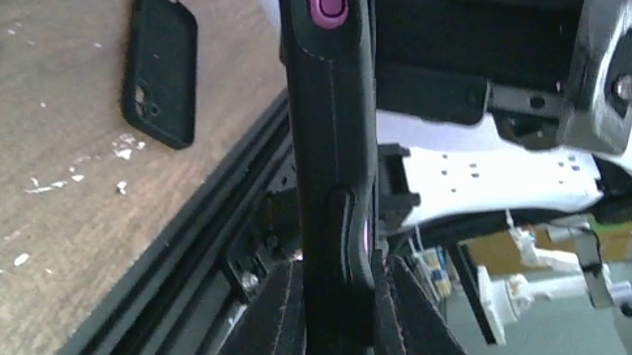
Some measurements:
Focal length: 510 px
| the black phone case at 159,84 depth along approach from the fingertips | 33 centimetres |
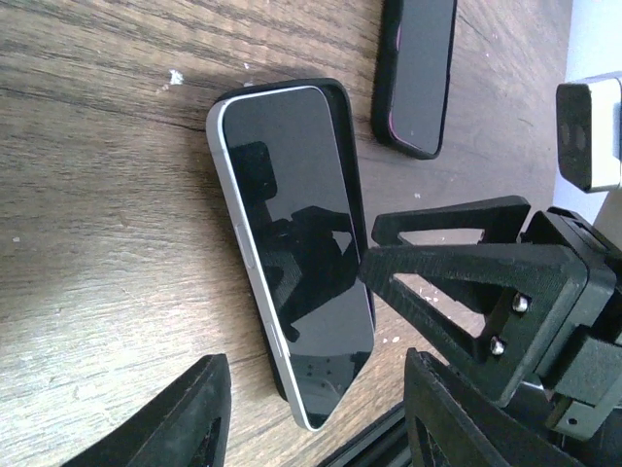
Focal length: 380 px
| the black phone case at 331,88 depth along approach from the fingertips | 12 centimetres |
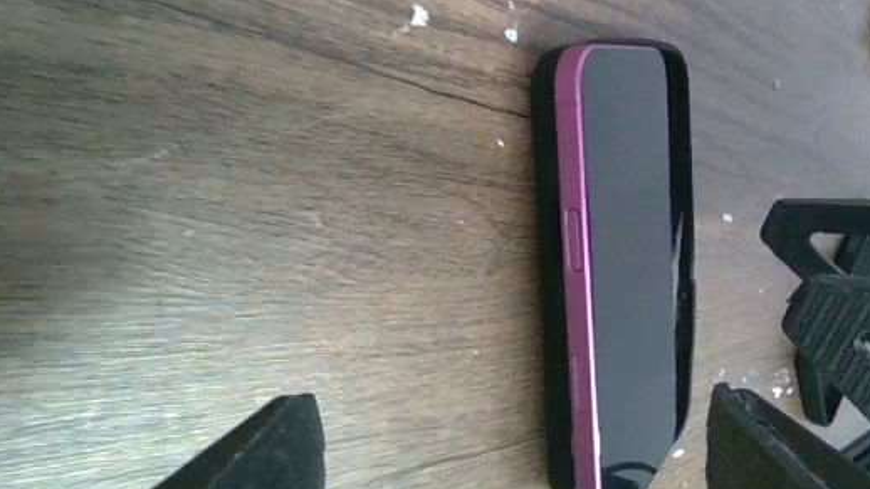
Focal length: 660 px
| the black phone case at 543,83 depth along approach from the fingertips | 11 centimetres |
